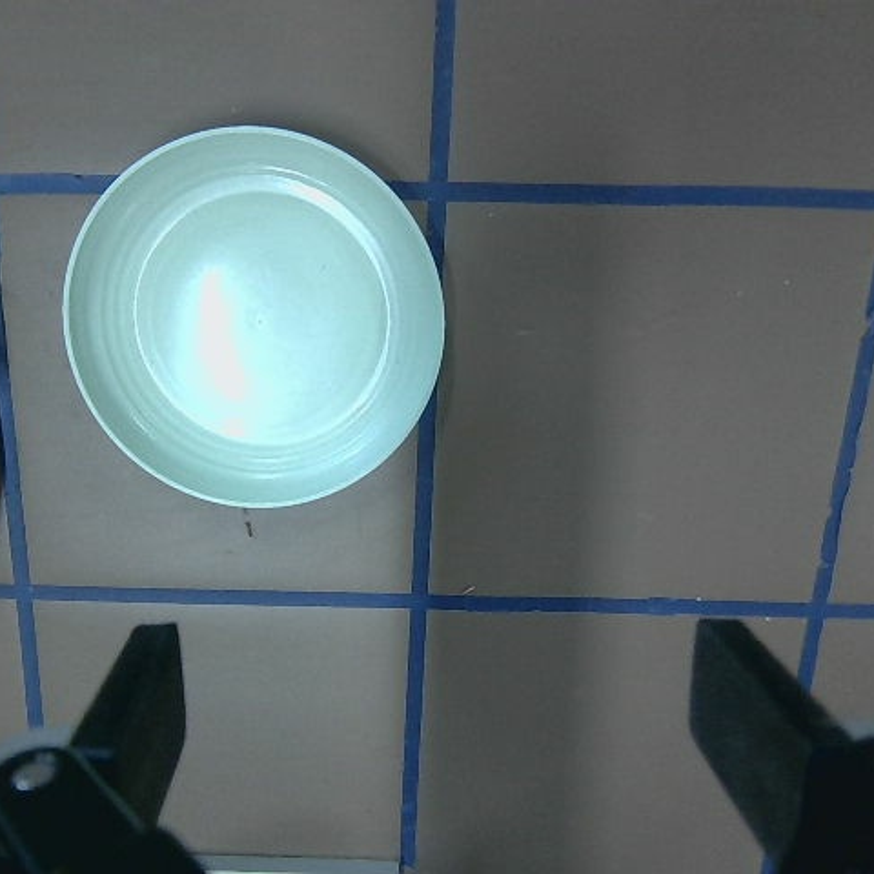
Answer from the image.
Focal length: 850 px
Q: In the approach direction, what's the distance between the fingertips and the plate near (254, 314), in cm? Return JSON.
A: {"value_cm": 31.6}
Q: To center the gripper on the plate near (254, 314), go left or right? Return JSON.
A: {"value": "left"}
